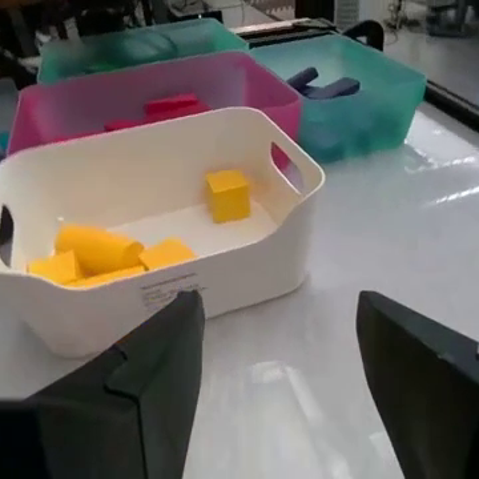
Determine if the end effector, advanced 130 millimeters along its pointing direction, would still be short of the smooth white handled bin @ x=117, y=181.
Yep.

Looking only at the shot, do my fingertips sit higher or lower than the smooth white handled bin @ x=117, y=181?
In the shot, the fingertips appear lower than the smooth white handled bin @ x=117, y=181.

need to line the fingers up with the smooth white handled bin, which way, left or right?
For the smooth white handled bin, it's left.

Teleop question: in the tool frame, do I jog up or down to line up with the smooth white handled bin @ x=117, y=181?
Move the gripper down.

